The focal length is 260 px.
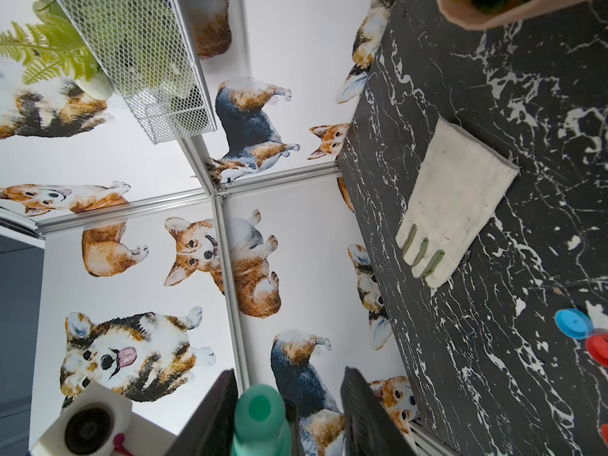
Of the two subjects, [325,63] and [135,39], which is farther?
[325,63]

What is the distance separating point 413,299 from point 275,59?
1.746 ft

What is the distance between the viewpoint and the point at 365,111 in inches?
24.51

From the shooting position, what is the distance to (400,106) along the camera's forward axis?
19.06 inches

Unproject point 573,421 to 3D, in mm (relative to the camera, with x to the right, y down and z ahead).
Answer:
(291, 195, 285)

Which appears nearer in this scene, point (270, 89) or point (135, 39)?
point (135, 39)

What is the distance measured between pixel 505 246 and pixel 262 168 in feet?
1.998

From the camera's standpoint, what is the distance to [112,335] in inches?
25.18

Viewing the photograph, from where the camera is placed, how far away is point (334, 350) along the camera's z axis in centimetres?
70.2

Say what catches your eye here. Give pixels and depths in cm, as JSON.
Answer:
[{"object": "white cloth", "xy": [453, 204], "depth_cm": 38.7}]

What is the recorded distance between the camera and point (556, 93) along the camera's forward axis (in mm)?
248

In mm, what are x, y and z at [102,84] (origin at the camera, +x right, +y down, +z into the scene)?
(-230, -152, 282)

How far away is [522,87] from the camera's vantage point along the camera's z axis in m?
0.275

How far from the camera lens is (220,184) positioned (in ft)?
2.529

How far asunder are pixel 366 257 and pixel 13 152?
857 millimetres

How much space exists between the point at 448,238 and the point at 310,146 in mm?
461

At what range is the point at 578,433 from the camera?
0.927 feet

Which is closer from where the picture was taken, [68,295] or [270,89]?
[270,89]
